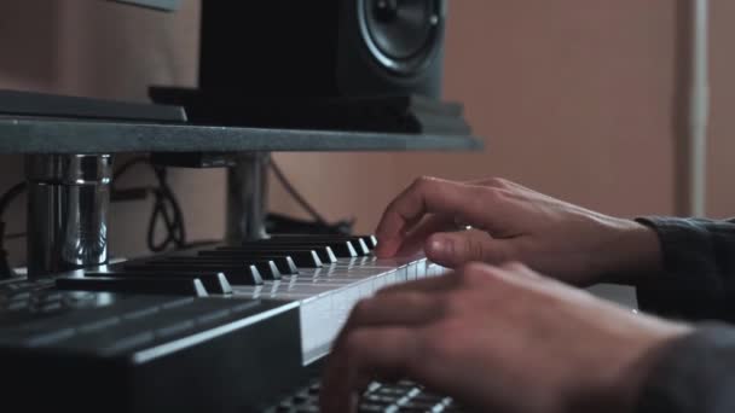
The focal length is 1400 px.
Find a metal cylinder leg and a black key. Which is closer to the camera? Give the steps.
Metal cylinder leg: pixel (67, 211), depth: about 95.3 cm
Black key: pixel (134, 285), depth: about 80.4 cm
Compare the depths: 80.4 < 95.3
Closer: black key
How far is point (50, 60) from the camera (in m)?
1.244
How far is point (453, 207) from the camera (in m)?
1.010
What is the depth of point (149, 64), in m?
1.392
